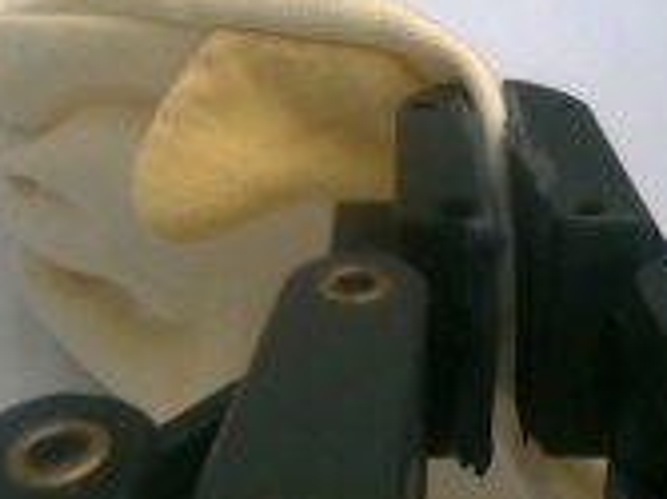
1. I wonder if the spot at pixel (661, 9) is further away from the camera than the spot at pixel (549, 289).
Yep.
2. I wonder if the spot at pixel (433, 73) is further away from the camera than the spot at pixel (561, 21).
Nope.
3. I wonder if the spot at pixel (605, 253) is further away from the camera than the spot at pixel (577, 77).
Nope.
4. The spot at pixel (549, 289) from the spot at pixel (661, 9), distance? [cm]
43.9
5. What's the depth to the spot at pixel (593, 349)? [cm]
8.7
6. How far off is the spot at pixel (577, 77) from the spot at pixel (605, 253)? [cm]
33.5
